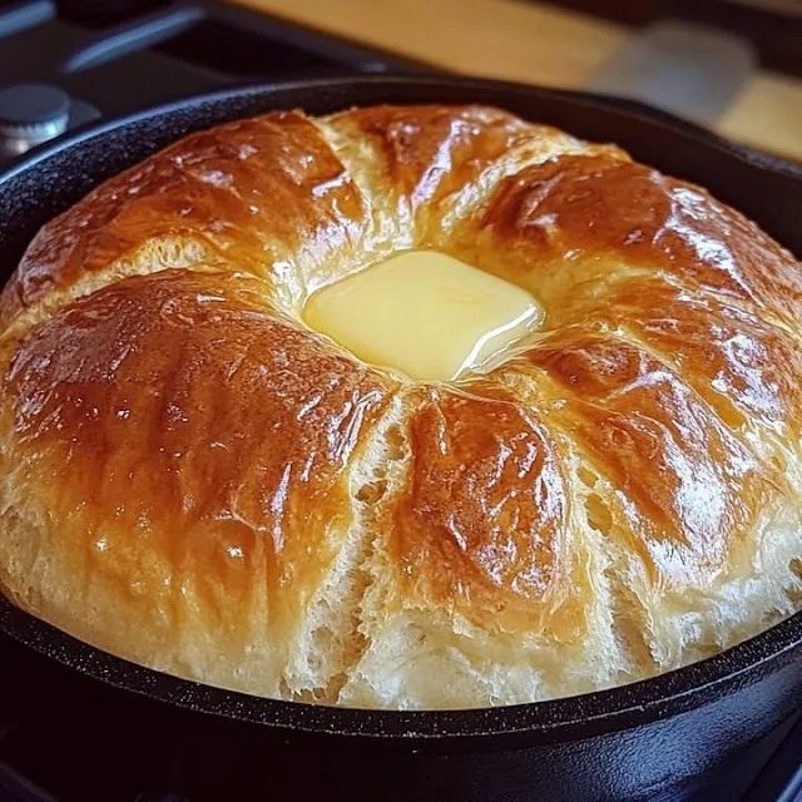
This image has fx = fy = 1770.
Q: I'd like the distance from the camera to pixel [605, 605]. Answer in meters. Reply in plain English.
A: In this image, the depth of pixel [605, 605] is roughly 0.415 meters.
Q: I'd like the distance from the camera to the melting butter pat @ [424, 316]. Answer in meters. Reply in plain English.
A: In this image, the depth of the melting butter pat @ [424, 316] is roughly 0.470 meters.
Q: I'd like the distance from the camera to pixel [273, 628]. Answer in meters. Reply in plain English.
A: In this image, the depth of pixel [273, 628] is roughly 0.406 meters.
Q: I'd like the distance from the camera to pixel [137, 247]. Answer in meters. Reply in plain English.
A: In this image, the depth of pixel [137, 247] is roughly 0.481 meters.
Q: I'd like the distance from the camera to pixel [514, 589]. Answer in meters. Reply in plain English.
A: In this image, the depth of pixel [514, 589] is roughly 0.402 meters.
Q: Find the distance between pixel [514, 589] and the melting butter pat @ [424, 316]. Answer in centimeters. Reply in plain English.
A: Pixel [514, 589] and the melting butter pat @ [424, 316] are 9.6 centimeters apart.
